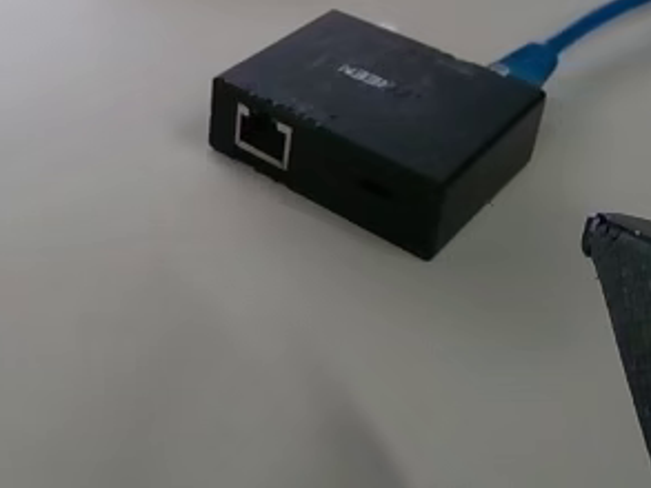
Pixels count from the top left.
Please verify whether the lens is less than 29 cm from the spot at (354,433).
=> yes
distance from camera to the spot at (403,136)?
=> 17.0 cm
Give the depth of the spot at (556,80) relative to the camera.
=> 22.2 cm
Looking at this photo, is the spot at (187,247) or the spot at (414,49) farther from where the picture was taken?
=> the spot at (414,49)
